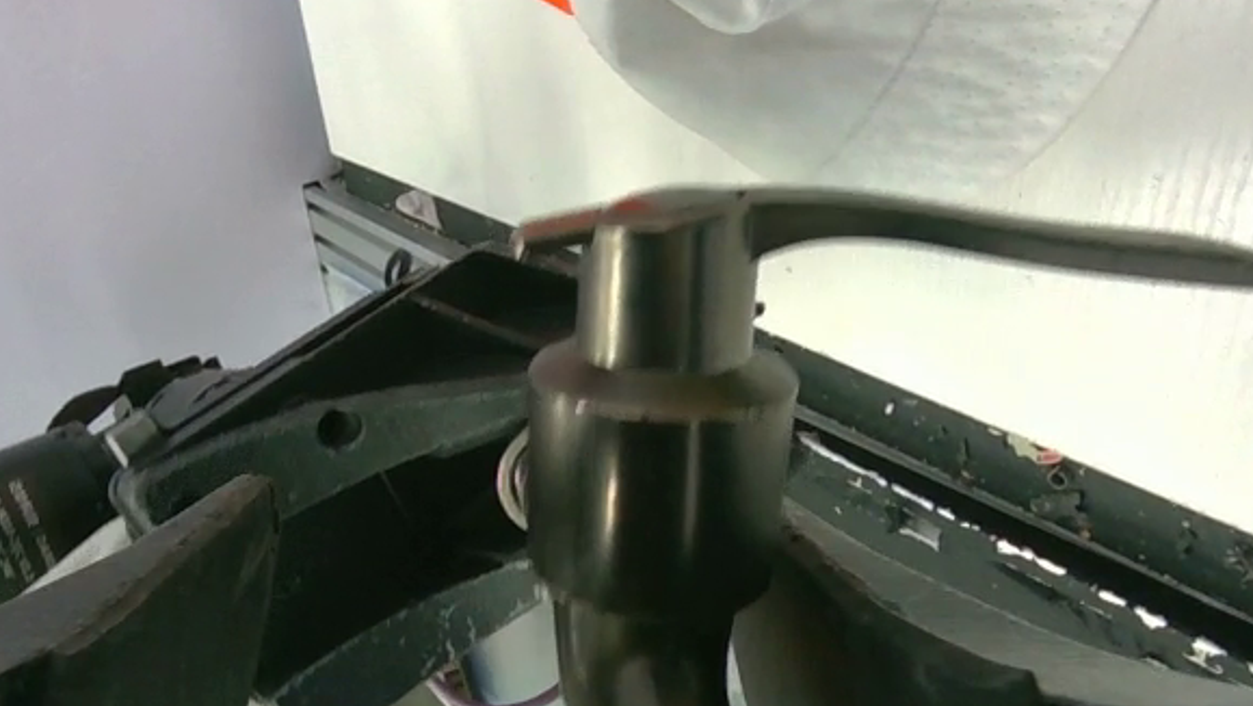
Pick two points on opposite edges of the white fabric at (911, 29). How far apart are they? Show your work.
Actual size ≈ 14.8 cm
Edges: (585, 29), (1135, 29)
Apparent size = 1135 - 585 = 550 px
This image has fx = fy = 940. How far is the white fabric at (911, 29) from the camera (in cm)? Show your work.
Distance from the camera = focal length · actual size / apparent size = 940 · 14.8 / 550 = 25.3 cm
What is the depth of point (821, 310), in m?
0.38
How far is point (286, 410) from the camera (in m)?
0.19
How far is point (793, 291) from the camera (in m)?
0.39
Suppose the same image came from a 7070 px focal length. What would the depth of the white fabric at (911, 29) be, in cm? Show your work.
Distance from the camera = focal length · actual size / apparent size = 7070 · 14.8 / 550 = 190.2 cm
